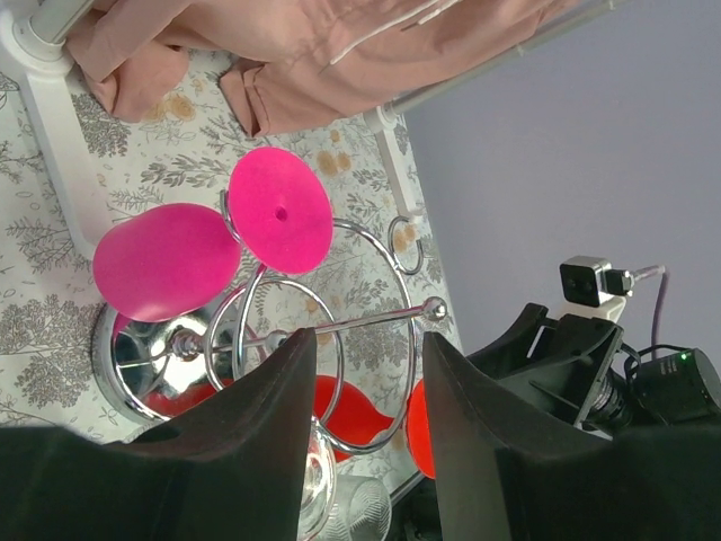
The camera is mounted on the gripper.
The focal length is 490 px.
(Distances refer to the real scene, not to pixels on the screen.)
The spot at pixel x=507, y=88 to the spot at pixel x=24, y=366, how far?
79.9 centimetres.
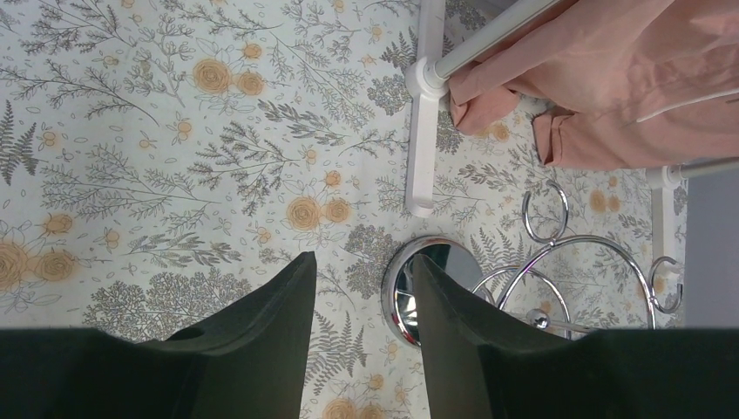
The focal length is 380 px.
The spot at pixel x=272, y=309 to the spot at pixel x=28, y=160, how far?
39.8 centimetres.
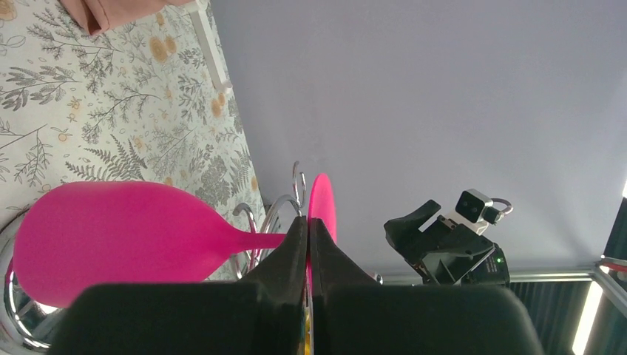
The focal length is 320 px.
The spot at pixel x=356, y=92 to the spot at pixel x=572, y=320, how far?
410.9 centimetres.
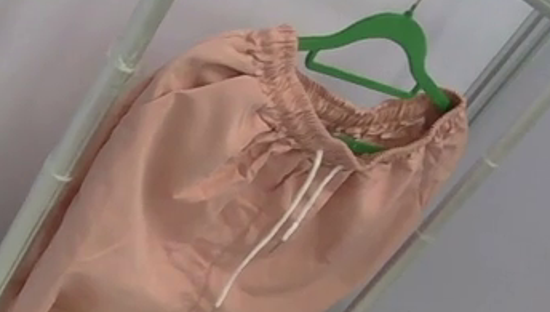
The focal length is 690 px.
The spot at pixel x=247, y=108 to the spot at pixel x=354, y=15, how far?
33.4 centimetres.
